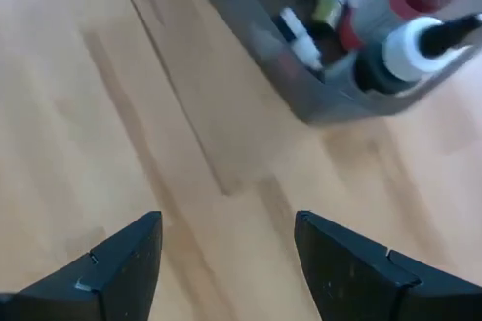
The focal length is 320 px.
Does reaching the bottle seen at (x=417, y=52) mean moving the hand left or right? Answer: Right
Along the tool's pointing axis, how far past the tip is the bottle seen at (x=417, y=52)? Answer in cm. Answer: 6.7 centimetres
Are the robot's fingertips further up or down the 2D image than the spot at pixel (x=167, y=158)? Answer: Down
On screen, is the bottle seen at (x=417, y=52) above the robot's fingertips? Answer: Yes
